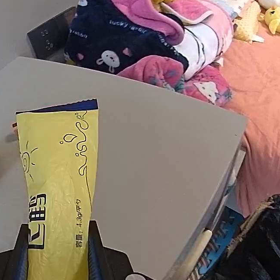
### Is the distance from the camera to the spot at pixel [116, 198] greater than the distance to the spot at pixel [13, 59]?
no

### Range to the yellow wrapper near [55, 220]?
Maybe 10.4 centimetres.

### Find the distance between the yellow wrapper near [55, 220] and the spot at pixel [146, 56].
My estimate is 47.6 centimetres.

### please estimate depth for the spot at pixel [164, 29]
About 53.0 centimetres from the camera.

